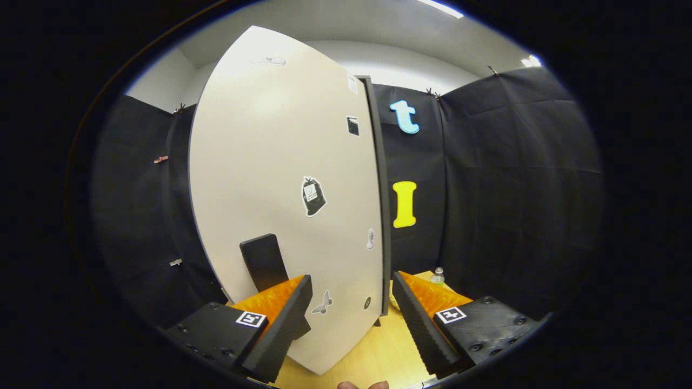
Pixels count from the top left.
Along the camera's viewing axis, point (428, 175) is 1094 mm out.
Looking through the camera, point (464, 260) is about 997 mm away.
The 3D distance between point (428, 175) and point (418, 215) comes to 316 mm.
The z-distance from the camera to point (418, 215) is 1117 mm.
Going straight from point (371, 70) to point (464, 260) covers 1727 mm.
